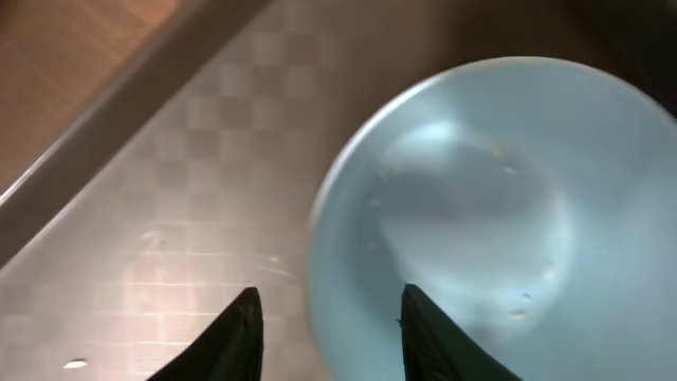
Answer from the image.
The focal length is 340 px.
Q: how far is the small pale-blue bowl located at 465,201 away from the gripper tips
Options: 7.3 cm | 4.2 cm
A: 7.3 cm
